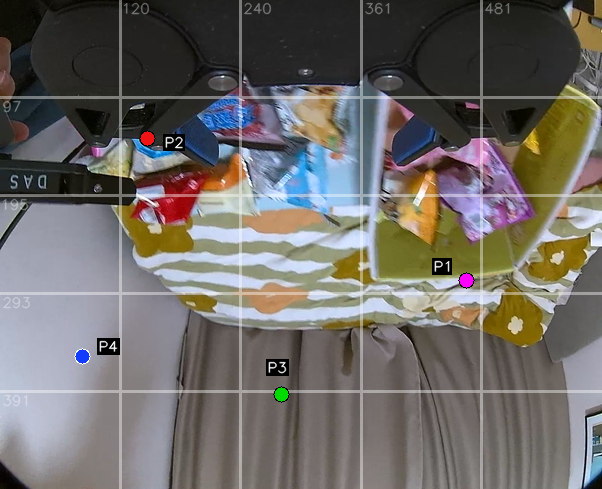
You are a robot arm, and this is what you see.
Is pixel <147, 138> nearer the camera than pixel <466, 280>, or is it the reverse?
pixel <147, 138>
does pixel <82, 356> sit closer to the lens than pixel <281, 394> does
Yes.
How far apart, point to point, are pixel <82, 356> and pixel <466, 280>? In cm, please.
147.4
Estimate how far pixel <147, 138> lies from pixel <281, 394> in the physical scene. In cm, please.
144.9
